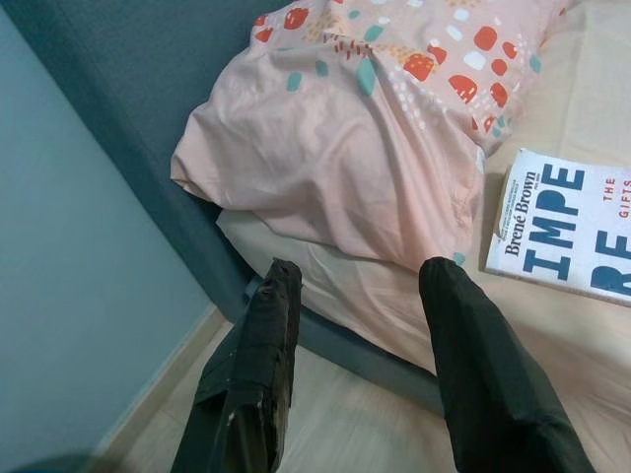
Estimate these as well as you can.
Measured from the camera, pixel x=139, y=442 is 77 cm away.
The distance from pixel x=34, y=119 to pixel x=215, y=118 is 19 cm.
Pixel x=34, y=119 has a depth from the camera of 43 cm.
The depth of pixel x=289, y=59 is 42 cm.
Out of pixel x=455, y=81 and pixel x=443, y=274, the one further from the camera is pixel x=455, y=81.
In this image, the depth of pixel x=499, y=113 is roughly 43 cm.
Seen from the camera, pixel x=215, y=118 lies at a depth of 45 cm.
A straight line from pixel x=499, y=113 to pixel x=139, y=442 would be 84 cm long.
